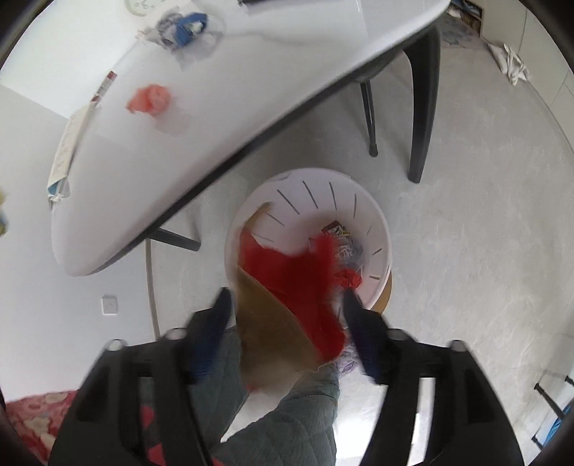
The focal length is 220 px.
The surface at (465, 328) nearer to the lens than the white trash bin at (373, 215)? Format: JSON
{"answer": false}

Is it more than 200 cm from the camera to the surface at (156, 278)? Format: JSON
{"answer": false}

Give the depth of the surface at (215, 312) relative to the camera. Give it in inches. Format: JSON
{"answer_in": 3.7}

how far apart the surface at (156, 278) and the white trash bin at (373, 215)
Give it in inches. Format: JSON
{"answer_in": 49.5}

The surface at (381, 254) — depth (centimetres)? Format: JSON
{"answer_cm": 30.0}

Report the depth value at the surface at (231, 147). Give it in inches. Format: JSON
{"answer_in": 4.1}

